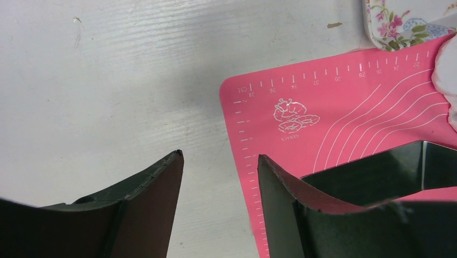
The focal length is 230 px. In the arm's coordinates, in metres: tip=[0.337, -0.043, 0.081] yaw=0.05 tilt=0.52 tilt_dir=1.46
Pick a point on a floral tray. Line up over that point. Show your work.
Floral tray: at (405, 22)
Where the gripper would land: (215, 122)
Offset right in the picture ~ 0.159 m
Offset up in the picture ~ 0.086 m
Picture right, in the arm's axes = (cos(yaw), sin(yaw)) = (cos(0.05), sin(0.05)) = (0.999, 0.050)
Picture up, in the arm's axes = (-sin(yaw), cos(yaw)) = (-0.050, 0.999)
Move = offset right * picture right + offset up * picture up = 0.159 * (0.999, 0.050) + 0.086 * (-0.050, 0.999) = (0.155, 0.094) m
Target = tip + move = (0.337, -0.043) + (0.155, 0.094) = (0.492, 0.051) m
Distance to move = sqrt(0.155**2 + 0.094**2) = 0.181 m
Already lined up (within 0.02 m)? 0.181 >= 0.02, so no
